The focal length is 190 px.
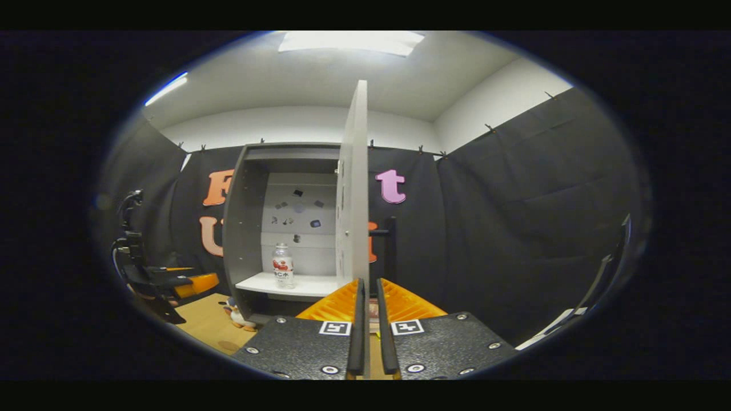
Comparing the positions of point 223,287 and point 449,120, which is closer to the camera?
point 223,287

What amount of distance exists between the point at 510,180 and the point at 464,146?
49.1 cm

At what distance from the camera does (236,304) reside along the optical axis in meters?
0.462

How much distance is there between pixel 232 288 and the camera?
463 millimetres

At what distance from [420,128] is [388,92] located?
2.779ft

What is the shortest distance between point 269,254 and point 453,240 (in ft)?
3.499

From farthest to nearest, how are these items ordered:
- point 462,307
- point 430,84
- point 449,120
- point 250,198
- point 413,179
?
point 449,120 > point 430,84 > point 413,179 > point 462,307 > point 250,198

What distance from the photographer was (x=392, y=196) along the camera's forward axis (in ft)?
3.678

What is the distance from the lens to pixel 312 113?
2.104m

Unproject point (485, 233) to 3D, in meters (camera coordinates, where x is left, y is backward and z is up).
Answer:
(-0.660, -0.845, -0.145)

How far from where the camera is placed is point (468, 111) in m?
1.802

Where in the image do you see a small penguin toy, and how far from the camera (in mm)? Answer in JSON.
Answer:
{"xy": [240, 317], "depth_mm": 465}

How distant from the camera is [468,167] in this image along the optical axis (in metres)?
1.031

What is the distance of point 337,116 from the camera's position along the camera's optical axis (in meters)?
2.174

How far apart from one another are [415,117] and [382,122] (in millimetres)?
623

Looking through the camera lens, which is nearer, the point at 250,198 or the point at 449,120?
the point at 250,198

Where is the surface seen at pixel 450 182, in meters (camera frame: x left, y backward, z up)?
(-0.588, -1.159, 0.215)

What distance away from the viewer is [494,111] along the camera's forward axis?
137.2 centimetres

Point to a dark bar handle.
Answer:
(390, 245)
